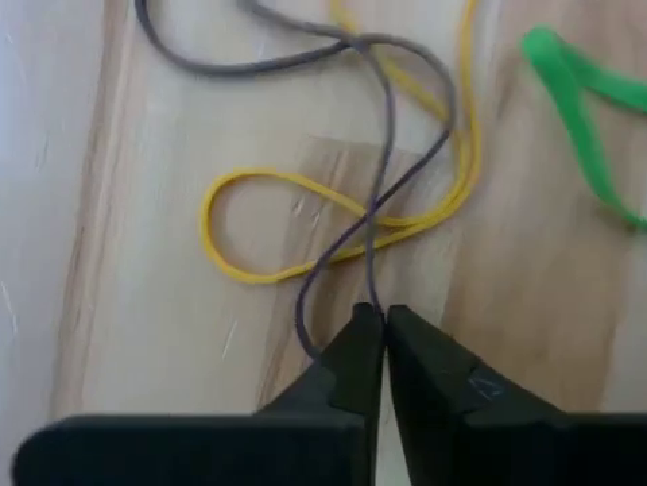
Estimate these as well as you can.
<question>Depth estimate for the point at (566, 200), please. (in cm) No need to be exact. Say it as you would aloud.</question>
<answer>Eleven centimetres</answer>
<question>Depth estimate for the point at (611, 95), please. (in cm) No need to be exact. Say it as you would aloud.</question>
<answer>Ten centimetres</answer>
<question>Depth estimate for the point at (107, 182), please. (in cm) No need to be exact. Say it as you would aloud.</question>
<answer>Twelve centimetres</answer>
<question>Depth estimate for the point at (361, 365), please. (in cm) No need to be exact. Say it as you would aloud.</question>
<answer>Seven centimetres</answer>
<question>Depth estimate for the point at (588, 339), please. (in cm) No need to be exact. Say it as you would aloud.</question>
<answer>Ten centimetres</answer>
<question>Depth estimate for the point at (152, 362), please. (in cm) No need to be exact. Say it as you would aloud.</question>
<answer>Twelve centimetres</answer>
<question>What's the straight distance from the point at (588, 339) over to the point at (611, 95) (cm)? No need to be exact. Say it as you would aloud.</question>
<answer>Six centimetres</answer>
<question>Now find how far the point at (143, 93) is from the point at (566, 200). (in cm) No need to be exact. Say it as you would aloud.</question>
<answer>Eleven centimetres</answer>
